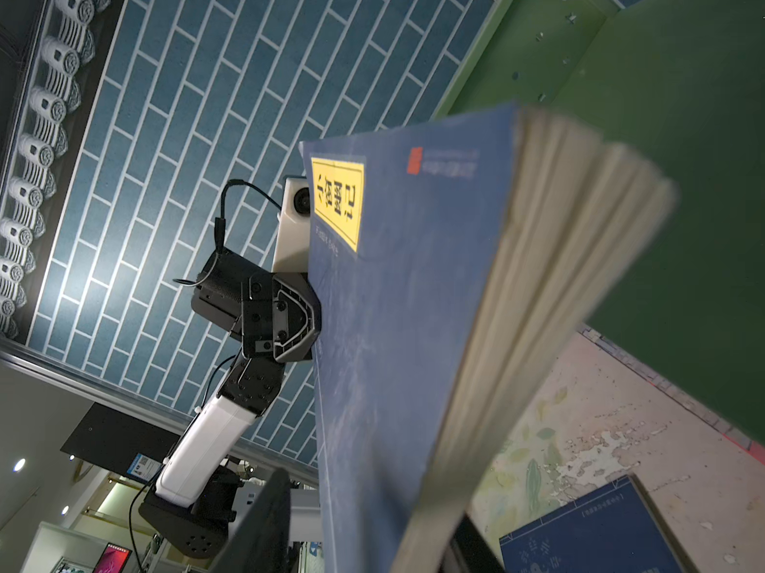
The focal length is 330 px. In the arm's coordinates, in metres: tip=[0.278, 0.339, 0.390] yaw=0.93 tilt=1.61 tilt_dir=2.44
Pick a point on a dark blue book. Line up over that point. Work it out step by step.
Dark blue book: at (475, 237)
Going straight down, the gripper lands: right of the image
Offset right in the image: about 0.070 m (measured parallel to the ground, though from here the point appears left of the landing spot)
Offset up in the image: about -0.014 m
Image right, in the arm's axes = (cos(yaw), sin(yaw)) = (cos(0.93), sin(0.93)) = (0.598, 0.802)
Image up, in the arm's axes = (-sin(yaw), cos(yaw)) = (-0.802, 0.598)
Move = offset right * image right + offset up * image up = 0.070 * (0.598, 0.802) + (-0.014) * (-0.802, 0.598) = (0.053, 0.048) m
Target = tip + move = (0.278, 0.339) + (0.053, 0.048) = (0.331, 0.387) m
Length of the move = sqrt(0.053^2 + 0.048^2) = 0.072 m
Lined up before moving (within 0.02 m)? 0.072 >= 0.02, so no
